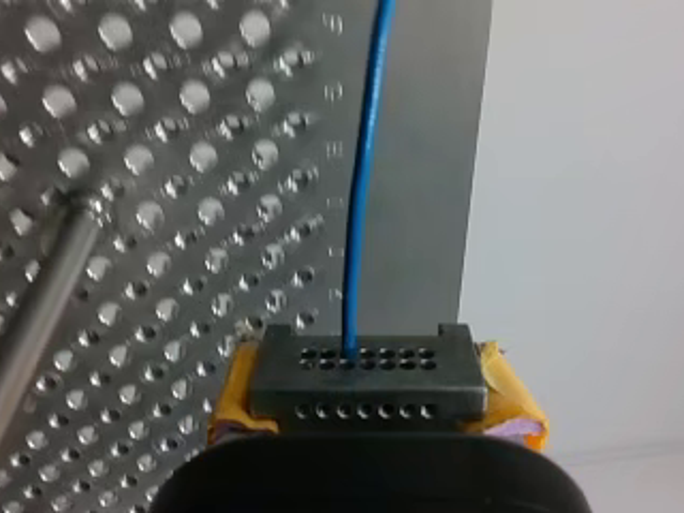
- Which is closest to the camera between the tabletop seen at column 165, row 161 and the post seen at column 18, row 353?
- The post.
- how much further back is pixel column 659, row 174 compared to pixel column 430, row 39
- 799 mm.
- Is it pixel column 657, row 360 or pixel column 402, row 69 that's farther from the camera?
- Pixel column 657, row 360.
- Need to know how much deeper pixel column 661, row 90 is than pixel column 9, row 338.
- 768 mm.
- Does the gap between the lens and pixel column 571, row 355 exceed 3000 mm? (yes/no)
- No.
